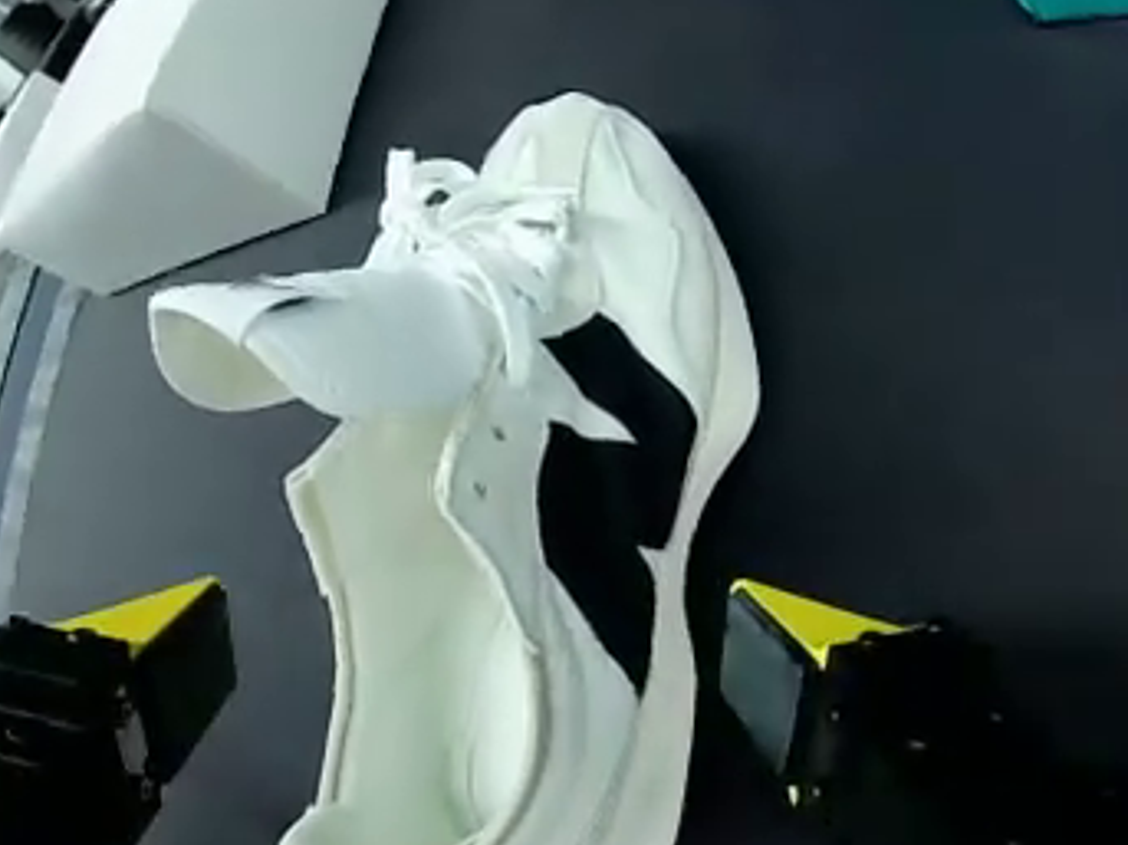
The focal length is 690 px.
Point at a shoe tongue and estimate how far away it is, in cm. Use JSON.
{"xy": [360, 340], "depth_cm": 14.5}
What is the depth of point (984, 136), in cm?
19.5
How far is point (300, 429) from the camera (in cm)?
37.0
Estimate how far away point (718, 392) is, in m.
0.208
